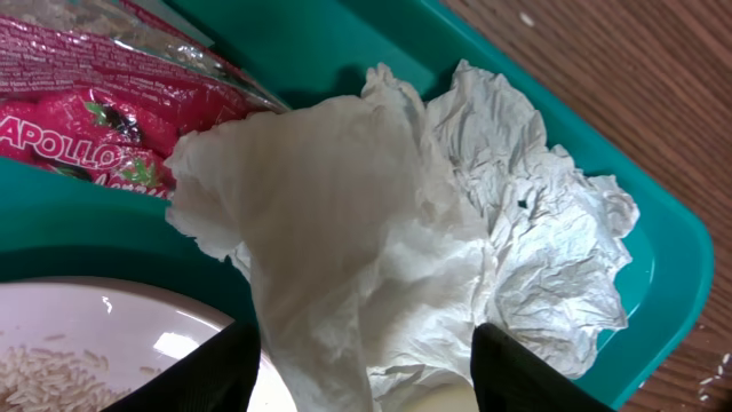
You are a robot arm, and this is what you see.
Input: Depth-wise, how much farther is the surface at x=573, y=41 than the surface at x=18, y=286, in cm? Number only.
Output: 3.1
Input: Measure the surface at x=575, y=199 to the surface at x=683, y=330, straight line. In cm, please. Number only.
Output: 9.2
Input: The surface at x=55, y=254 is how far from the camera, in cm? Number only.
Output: 12.8
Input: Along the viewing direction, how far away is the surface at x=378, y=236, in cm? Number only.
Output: 8.8
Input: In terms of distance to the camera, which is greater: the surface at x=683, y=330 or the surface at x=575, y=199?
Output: surface at x=683, y=330
